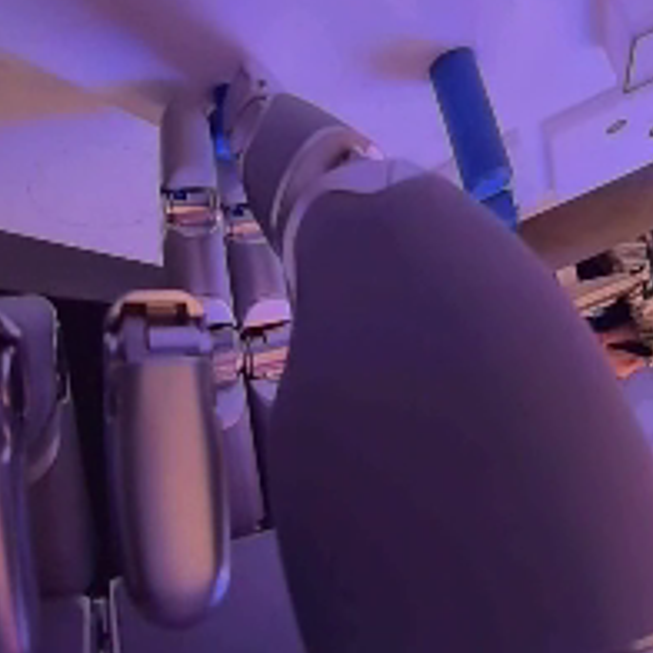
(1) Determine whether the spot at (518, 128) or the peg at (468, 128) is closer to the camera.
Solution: The peg at (468, 128)
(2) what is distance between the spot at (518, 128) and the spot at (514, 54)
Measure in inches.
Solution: Approx. 2.3 inches
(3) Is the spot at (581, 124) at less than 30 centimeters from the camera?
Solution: Yes
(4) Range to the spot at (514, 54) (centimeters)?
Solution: Approx. 15.5 centimeters
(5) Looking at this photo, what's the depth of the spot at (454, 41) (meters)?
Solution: Approx. 0.141 meters
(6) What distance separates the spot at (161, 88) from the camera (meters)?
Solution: Approx. 0.128 meters
